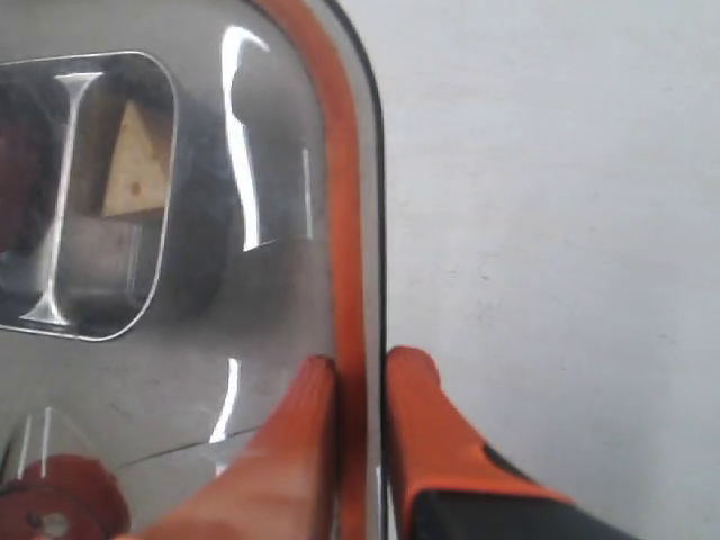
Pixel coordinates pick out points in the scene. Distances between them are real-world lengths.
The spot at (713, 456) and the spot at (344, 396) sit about 190 millimeters from each other.
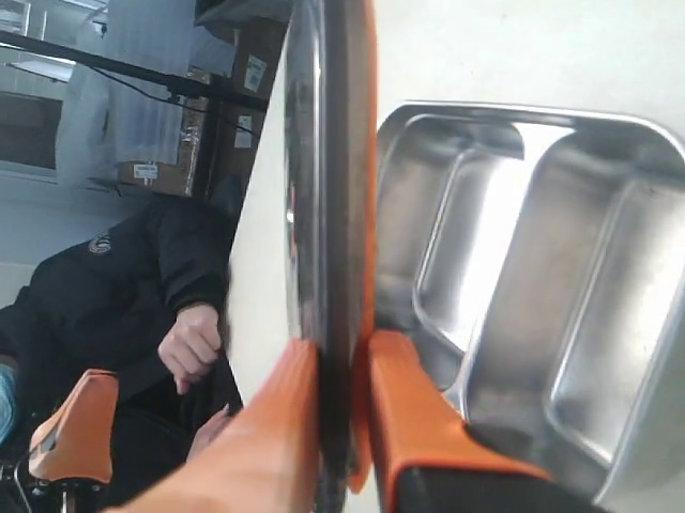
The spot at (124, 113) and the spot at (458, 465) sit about 1902 millimeters from each other.
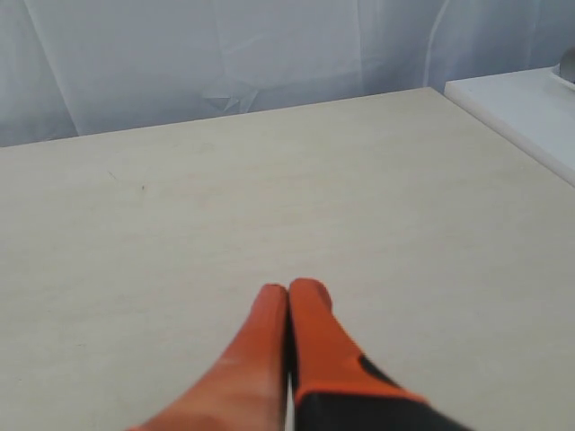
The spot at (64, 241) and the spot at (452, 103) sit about 539 millimeters from each other.
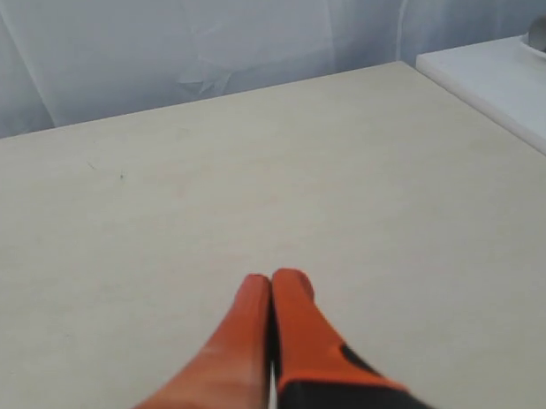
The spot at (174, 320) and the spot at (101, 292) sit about 75 millimeters from each other.
